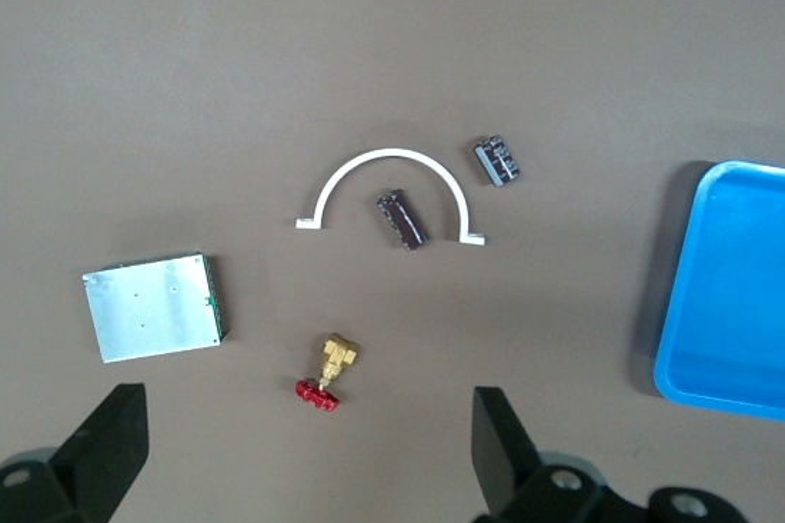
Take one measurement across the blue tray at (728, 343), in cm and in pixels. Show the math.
True span ~ 26.6 cm
Opposite edges: (725, 162), (725, 410)
Span in pixels = 410 - 162 = 248 px
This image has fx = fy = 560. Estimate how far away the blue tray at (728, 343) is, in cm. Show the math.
Distance from the camera = focal length * true span / span in pixels = 560 * 26.6 / 248 = 60.1 cm
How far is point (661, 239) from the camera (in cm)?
60.0
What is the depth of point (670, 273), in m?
0.605
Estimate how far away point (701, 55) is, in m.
0.578
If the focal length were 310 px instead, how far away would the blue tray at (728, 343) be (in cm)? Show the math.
Distance from the camera = focal length * true span / span in pixels = 310 * 26.6 / 248 = 33.2 cm
